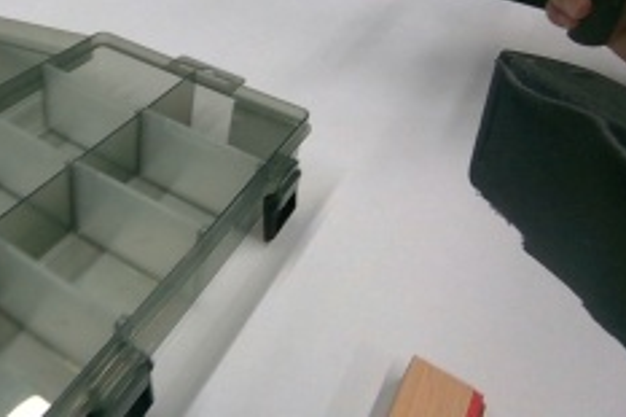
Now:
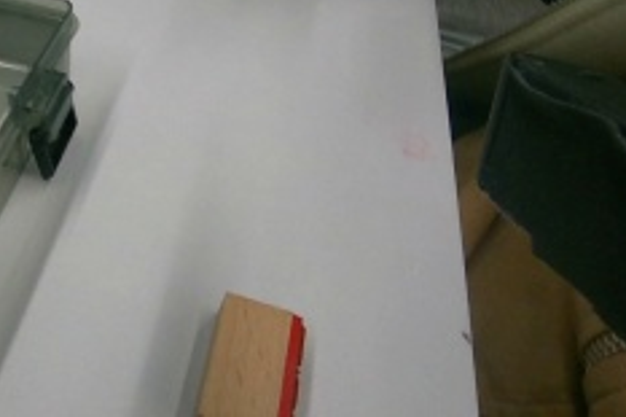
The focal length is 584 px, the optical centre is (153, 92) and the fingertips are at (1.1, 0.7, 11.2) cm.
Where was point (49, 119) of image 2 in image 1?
[282, 191]
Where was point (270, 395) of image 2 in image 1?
out of view
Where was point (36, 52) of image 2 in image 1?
[273, 145]
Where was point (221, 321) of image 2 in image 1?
[406, 378]
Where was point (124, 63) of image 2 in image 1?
[337, 174]
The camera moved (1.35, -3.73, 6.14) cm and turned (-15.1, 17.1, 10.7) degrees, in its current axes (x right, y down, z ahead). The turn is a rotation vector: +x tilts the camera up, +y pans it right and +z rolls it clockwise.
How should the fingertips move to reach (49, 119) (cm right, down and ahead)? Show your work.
Same point in image 1: (282, 191)
Lens distortion: small
With the camera's turn undone = (282, 191) rotated by (15.1, -17.1, -10.7) degrees = (107, 26)
Shift in y = 26 − 119 = -93 px
Pixels from centre = 26 − 92 = -66 px
Depth = (focal length × move down − pixels from centre × move ahead) / shift = (584 × (-3.73) − (-66) × 6.14) / (-93) = (-2178.32 − (-405.24)) / (-93) = -1773.08 / (-93) = 19.1 cm
Right of the camera = (x − centre x) × depth / focal length = (49 − 153) × 19.1 / 584 = -3.4 cm
Down from the camera = (y − centre y) × depth / focal length = (119 − 92) × 19.1 / 584 = 0.9 cm
Offset = (right, down, depth) − fingertips = (-3.4, 0.9, 19.1) − (1.1, 0.7, 11.2) = (-4.5, 0.2, 7.9) cm
Between the fingers? no
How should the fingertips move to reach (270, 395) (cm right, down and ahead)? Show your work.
Same point in image 1: out of view, so can't triangulate
Depth ≈ 15.1 cm
Right of the camera = (x − centre x) × depth / focal length = (270 − 153) × 15.1 / 584 = 3.0 cm
Down from the camera = (y − centre y) × depth / focal length = (395 − 92) × 15.1 / 584 = 7.8 cm
Offset = (right, down, depth) − fingertips = (3.0, 7.8, 15.1) − (1.1, 0.7, 11.2) = (1.9, 7.1, 3.9) cm
Between the fingers? no
